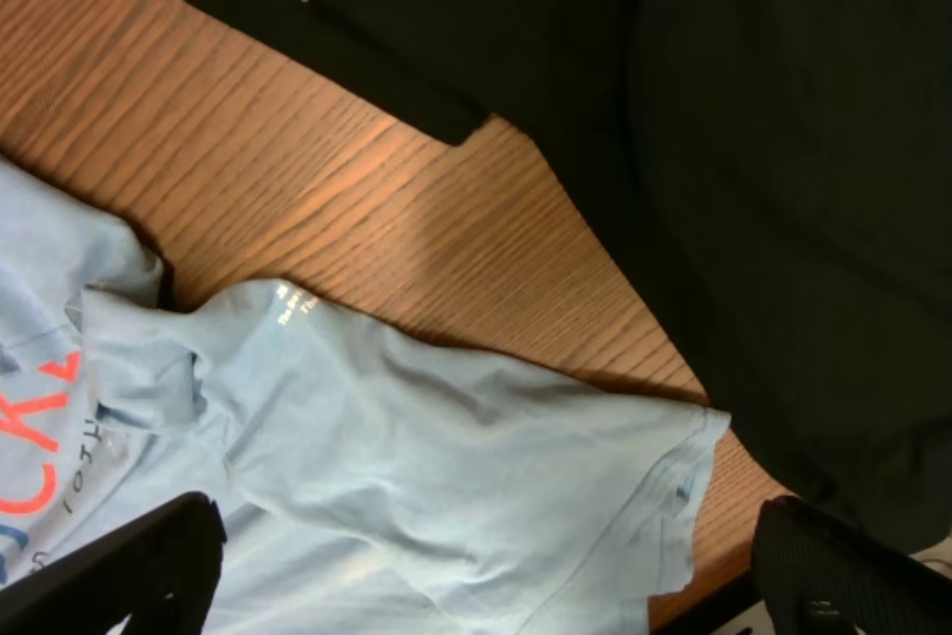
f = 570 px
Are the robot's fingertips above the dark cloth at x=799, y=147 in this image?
No.
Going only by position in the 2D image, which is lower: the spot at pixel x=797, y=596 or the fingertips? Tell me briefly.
In the 2D image, the spot at pixel x=797, y=596 appears lower than the fingertips.
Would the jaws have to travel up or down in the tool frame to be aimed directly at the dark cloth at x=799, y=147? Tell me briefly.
Shift up.
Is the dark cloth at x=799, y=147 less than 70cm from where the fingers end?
Yes.
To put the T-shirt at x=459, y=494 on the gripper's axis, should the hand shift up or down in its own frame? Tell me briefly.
Shift down.
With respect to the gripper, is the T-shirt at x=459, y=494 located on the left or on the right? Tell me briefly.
The T-shirt at x=459, y=494 is positioned to the gripper's left.
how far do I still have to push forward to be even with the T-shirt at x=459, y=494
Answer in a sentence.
The approach depth from the fingertips to the T-shirt at x=459, y=494 is about 204mm.
